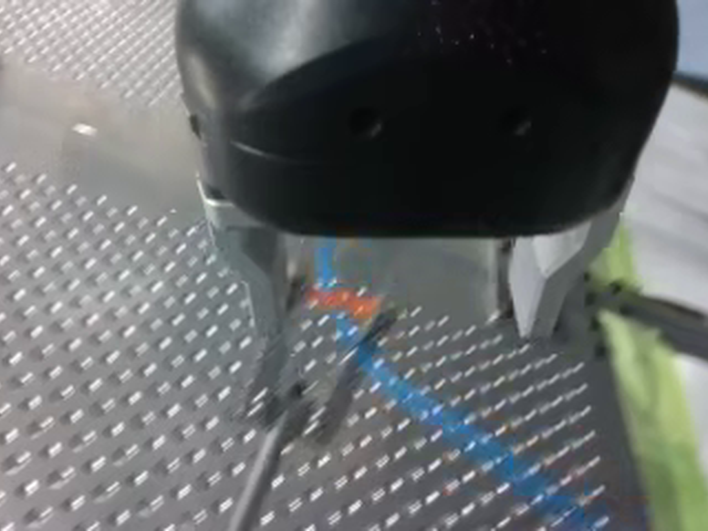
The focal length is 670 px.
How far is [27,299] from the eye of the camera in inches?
14.09

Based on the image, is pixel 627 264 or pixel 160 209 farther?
pixel 627 264

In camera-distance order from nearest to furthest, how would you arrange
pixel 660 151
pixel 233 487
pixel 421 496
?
pixel 233 487 < pixel 421 496 < pixel 660 151

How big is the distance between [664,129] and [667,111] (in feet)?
0.265

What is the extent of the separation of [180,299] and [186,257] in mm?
37

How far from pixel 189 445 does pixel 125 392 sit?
4.3 centimetres

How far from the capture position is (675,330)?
21.28 inches

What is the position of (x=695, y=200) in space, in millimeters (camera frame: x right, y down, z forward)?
(383, -73, 761)

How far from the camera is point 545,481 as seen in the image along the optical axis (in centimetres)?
37.5

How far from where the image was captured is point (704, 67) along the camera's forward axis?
1138mm

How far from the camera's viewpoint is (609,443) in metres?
0.415

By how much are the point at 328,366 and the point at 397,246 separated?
0.140m

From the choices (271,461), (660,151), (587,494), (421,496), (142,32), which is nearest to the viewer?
(271,461)

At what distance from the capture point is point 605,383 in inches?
18.05

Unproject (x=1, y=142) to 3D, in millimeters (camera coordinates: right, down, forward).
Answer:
(-234, -81, 449)

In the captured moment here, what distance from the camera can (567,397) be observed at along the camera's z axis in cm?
43.6

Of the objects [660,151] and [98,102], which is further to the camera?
[660,151]

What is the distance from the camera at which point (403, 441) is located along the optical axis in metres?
0.365

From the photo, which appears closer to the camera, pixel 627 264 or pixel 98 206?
pixel 98 206

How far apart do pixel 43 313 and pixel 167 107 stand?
0.814ft

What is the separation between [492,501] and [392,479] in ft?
0.184

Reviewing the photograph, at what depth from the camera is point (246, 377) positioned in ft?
1.196

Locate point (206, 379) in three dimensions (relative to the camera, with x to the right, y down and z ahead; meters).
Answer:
(-0.079, 0.061, 0.359)
